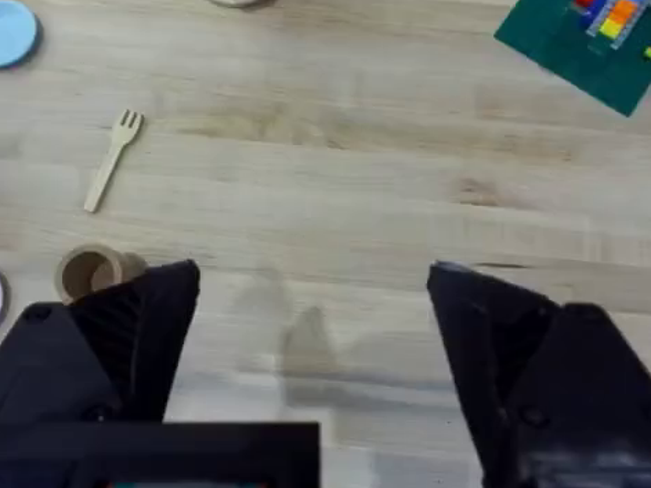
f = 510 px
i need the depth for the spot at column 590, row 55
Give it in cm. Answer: 52.9 centimetres.
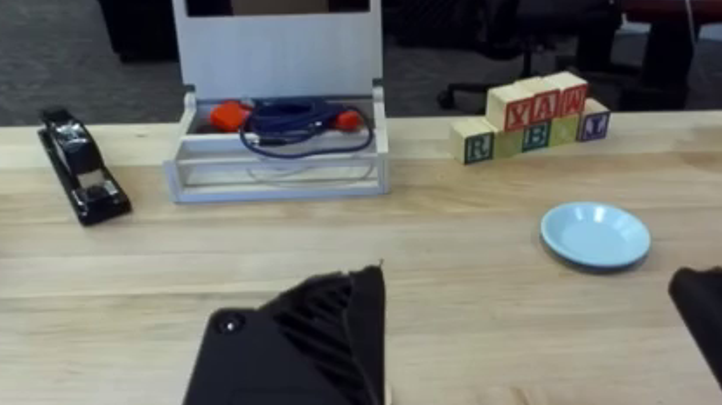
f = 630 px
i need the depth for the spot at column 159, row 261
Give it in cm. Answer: 48.1 centimetres.
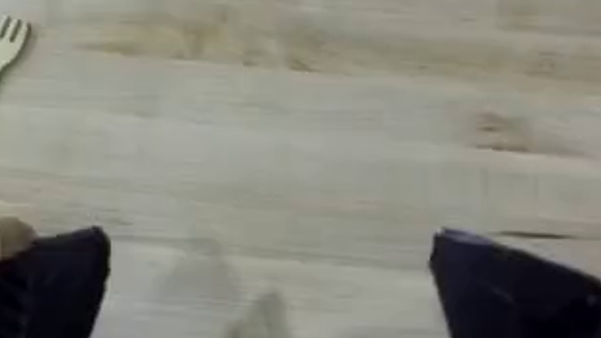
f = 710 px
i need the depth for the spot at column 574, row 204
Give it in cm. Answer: 49.4 centimetres.
